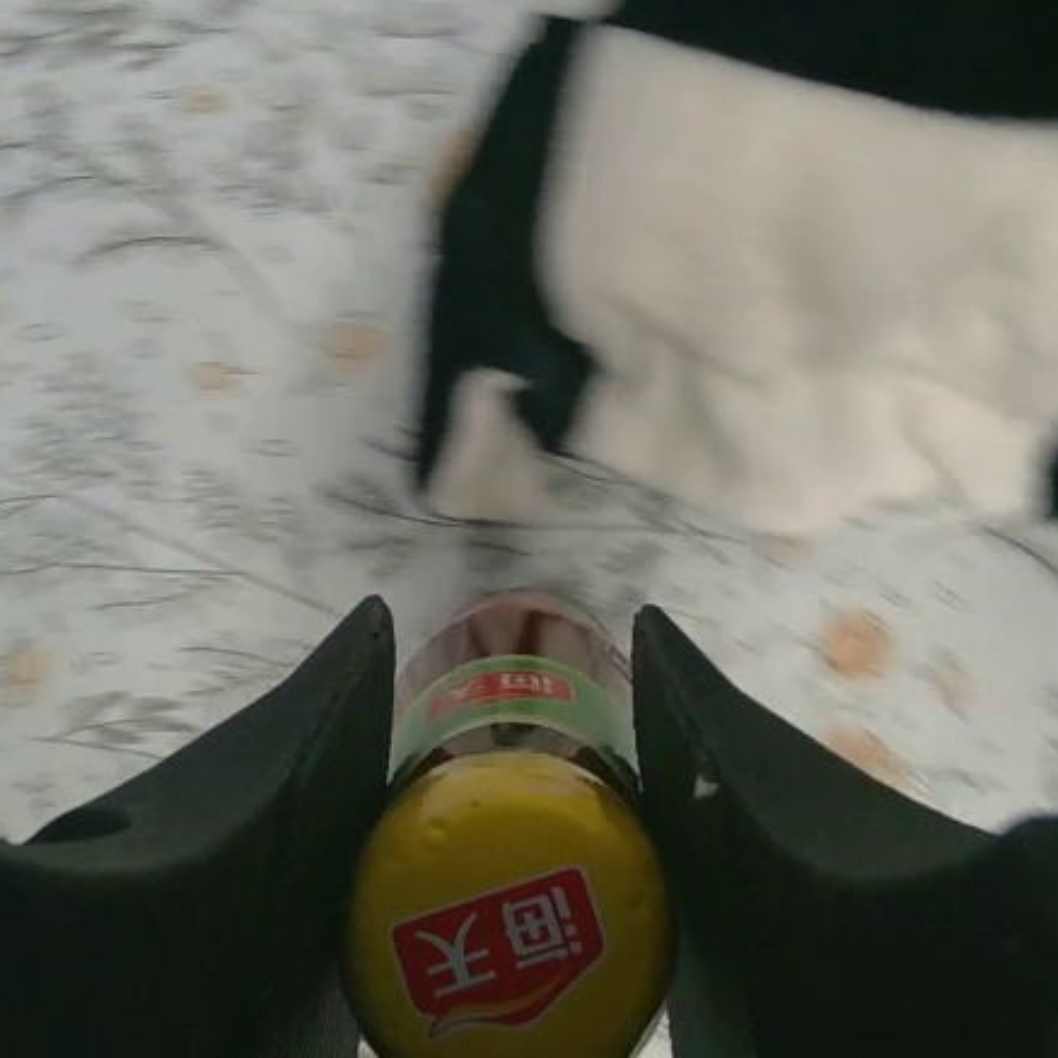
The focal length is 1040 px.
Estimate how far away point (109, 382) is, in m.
0.30
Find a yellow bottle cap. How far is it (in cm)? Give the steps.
Pixel: (510, 907)
Opposite edges: (353, 904), (667, 904)
Span in pixels = 667 − 353 = 314 px
Real span ≈ 2.8 cm
Depth = focal length × real span ÷ span in pixels = 1040 × 2.8 ÷ 314 = 9.3 cm
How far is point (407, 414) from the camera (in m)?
0.30
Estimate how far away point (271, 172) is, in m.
0.32
